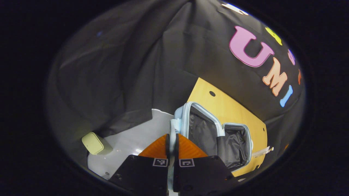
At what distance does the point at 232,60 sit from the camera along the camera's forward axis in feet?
1.467

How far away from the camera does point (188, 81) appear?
29.14 inches

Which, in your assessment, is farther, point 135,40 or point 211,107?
point 211,107

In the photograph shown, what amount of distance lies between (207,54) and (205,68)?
122 millimetres

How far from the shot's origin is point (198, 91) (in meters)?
0.553

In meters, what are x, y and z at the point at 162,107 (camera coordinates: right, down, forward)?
(-0.161, 0.111, 1.122)

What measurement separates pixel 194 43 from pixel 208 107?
19.87 inches

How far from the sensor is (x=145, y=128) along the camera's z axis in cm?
100.7

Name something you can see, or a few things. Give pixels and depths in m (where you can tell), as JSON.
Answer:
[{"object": "white floor", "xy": [131, 144], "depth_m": 0.810}, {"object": "pale blue hard-shell suitcase", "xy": [218, 133]}]

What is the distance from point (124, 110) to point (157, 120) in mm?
547

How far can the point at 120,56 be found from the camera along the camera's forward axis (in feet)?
1.079

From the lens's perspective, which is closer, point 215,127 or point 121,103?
point 215,127

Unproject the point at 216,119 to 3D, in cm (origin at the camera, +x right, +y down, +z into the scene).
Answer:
(16.1, 8.8, 30.2)

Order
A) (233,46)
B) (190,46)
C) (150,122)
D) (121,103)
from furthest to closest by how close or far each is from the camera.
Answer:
(150,122) > (121,103) > (190,46) > (233,46)

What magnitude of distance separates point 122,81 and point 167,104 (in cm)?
64.3

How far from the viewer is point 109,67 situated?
31.7 cm

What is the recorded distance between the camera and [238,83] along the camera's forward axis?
0.542m

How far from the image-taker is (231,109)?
543 mm
